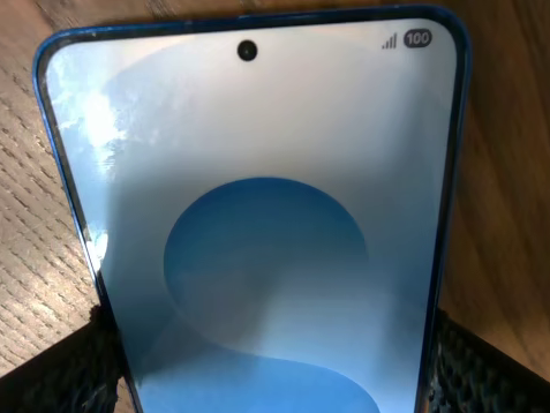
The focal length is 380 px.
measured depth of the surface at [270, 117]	6.6 cm
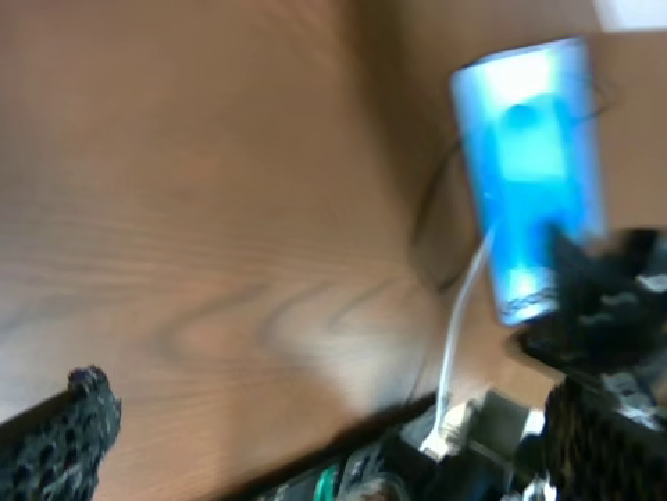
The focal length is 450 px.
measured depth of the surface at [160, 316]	30.4 cm
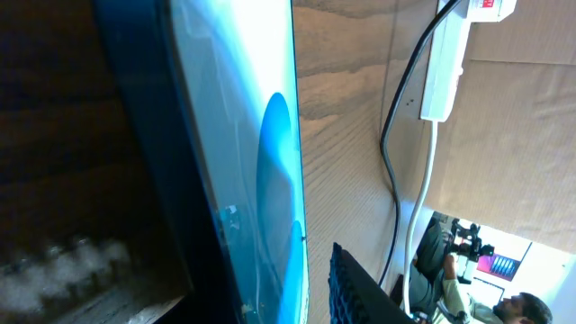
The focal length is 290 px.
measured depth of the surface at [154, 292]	8.1 cm
